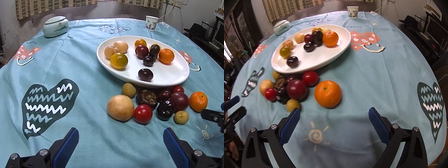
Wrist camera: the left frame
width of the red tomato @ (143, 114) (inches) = 1.2
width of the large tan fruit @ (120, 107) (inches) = 1.7
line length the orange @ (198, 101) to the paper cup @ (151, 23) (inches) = 20.5
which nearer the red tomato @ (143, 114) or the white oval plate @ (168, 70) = red tomato
